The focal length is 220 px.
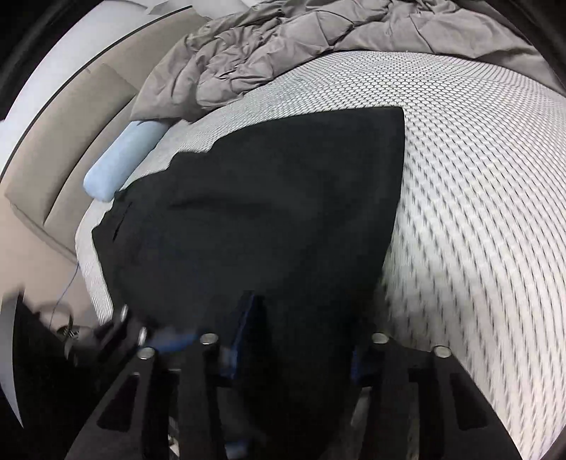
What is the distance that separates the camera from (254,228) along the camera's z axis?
0.524 feet

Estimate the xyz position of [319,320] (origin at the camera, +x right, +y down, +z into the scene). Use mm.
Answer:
(15, 42, 113)

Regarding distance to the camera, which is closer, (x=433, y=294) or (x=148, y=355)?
(x=148, y=355)

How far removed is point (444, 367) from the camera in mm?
53

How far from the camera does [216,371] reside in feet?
0.209

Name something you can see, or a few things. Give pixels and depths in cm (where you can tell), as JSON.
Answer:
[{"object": "pants", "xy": [283, 195], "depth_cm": 16.1}, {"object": "beige headboard", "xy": [53, 159]}, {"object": "light blue bolster", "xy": [120, 159], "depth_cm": 60.0}]

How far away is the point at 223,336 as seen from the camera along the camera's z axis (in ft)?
0.261

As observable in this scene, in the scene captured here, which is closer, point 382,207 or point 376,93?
point 382,207

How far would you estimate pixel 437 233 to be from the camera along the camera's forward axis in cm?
11.1

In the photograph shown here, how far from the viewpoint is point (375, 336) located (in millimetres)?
78

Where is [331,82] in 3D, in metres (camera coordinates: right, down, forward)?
(0.067, -0.264, 0.286)

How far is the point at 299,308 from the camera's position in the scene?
11.9 cm

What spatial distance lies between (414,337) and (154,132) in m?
0.971

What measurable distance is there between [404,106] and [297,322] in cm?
23.7

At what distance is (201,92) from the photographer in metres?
0.477

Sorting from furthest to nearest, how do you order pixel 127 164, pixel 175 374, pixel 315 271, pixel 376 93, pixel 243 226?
pixel 127 164, pixel 376 93, pixel 243 226, pixel 315 271, pixel 175 374

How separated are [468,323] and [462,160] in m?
0.120

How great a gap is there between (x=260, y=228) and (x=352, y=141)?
105 millimetres
